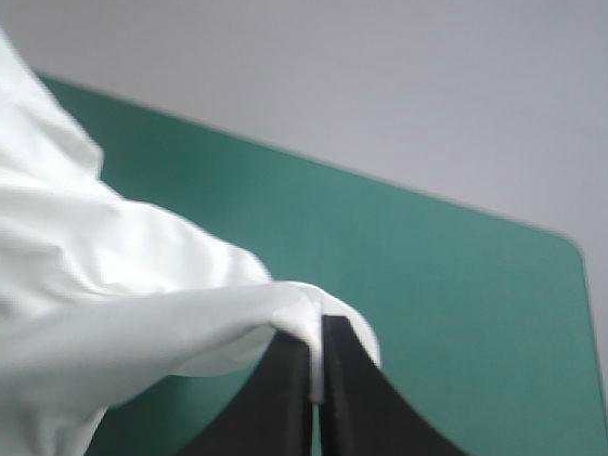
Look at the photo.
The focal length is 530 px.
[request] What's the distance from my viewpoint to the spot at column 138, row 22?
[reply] roughly 91.7 cm
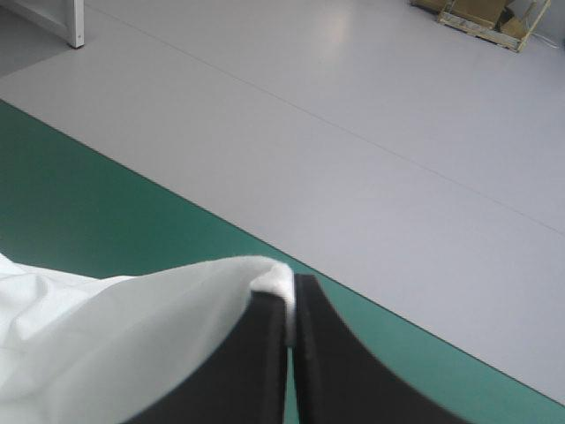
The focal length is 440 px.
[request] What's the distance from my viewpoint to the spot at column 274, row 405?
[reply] roughly 6.8 cm
